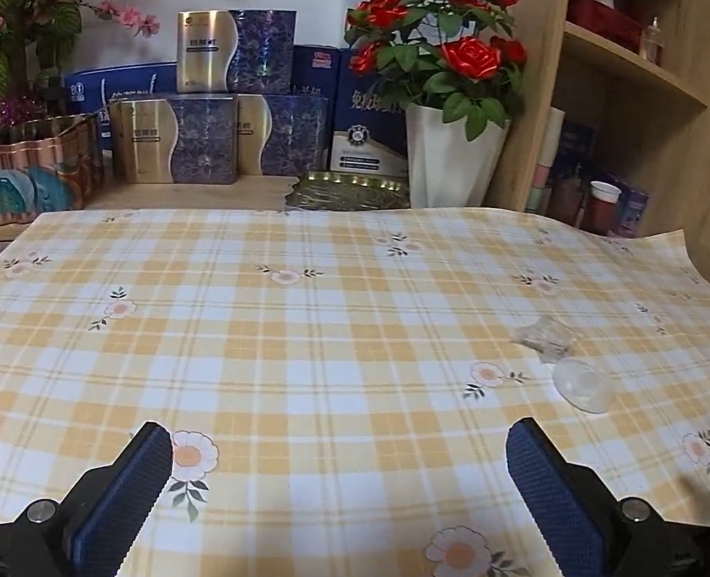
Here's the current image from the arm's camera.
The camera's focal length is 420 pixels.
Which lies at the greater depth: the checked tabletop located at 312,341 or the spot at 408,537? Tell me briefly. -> That would be the checked tabletop located at 312,341.
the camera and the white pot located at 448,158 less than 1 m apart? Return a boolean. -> True
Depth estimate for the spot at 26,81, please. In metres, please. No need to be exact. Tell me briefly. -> Estimated at 0.62 m.
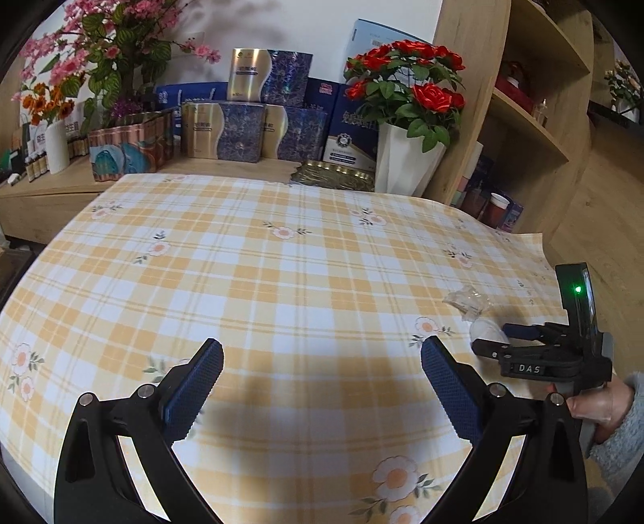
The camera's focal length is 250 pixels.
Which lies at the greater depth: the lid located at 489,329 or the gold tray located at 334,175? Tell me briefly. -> That would be the gold tray.
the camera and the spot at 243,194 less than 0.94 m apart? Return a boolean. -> True
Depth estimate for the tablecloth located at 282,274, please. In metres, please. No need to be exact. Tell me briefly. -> Estimated at 0.27 m.
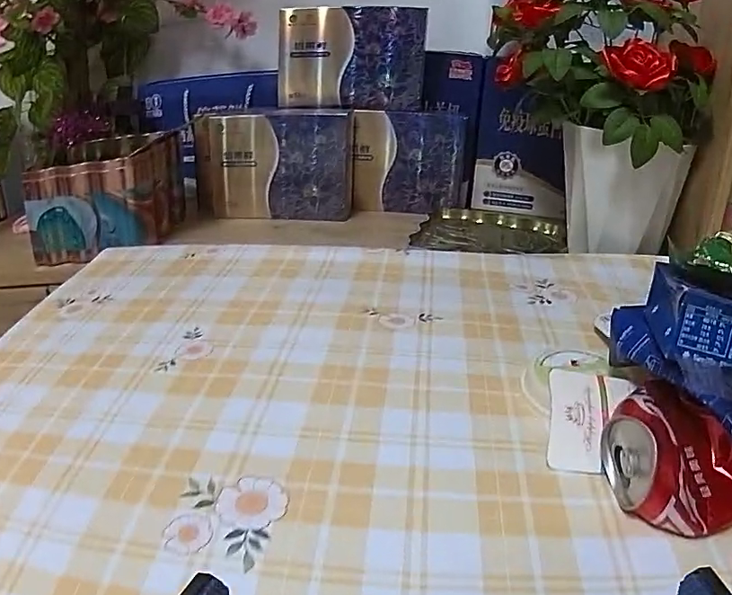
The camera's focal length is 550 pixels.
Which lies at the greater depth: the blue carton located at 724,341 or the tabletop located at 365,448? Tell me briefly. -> That would be the tabletop.
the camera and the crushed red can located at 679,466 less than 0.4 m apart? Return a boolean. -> True
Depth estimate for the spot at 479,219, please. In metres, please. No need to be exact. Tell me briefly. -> Estimated at 0.84 m.
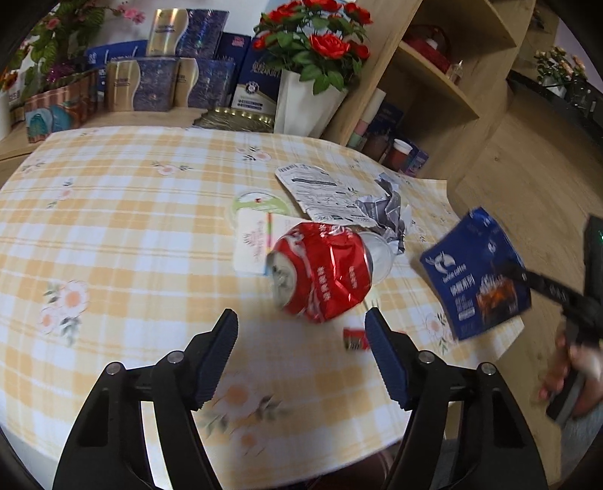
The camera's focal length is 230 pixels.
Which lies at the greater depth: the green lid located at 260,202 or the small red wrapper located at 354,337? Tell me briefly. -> That would be the green lid.
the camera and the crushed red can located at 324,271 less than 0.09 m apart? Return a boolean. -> False
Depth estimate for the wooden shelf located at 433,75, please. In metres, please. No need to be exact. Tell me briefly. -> Estimated at 0.42 m.
